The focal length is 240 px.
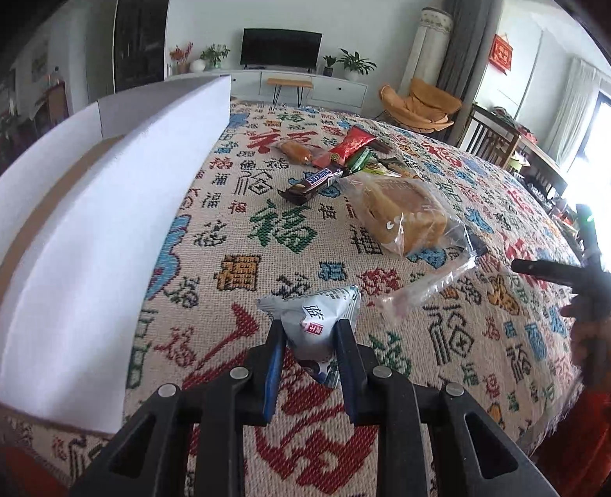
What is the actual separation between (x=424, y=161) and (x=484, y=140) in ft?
7.024

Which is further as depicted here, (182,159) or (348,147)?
(348,147)

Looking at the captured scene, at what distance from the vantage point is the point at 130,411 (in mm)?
97

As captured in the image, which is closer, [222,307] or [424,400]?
[424,400]

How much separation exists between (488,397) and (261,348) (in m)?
0.197

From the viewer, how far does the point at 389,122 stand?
6.751ft

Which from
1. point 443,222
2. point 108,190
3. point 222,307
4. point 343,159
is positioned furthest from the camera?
point 343,159

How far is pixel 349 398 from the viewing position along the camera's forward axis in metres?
0.068

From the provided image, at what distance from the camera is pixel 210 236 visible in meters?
0.209

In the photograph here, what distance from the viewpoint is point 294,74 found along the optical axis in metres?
2.139

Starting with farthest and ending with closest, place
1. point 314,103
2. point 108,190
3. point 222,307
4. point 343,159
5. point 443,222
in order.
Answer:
point 314,103 → point 343,159 → point 443,222 → point 222,307 → point 108,190

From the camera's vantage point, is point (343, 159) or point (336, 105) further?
point (336, 105)

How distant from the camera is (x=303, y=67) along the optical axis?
2209 mm

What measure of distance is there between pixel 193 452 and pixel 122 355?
0.076m

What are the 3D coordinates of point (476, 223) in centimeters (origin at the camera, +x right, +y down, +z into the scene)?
(26.5, -4.4, 30.6)

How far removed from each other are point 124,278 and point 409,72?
3122mm

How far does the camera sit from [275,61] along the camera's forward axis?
214.3 cm

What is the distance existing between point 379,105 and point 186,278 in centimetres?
301.4

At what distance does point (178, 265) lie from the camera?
0.181 m

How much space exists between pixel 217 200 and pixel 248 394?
0.217 m

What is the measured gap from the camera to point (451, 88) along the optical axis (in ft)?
6.060

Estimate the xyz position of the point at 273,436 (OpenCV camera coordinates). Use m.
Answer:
(-0.019, 0.109, 0.109)

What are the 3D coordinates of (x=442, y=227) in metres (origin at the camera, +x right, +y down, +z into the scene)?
(0.135, -0.022, 0.210)
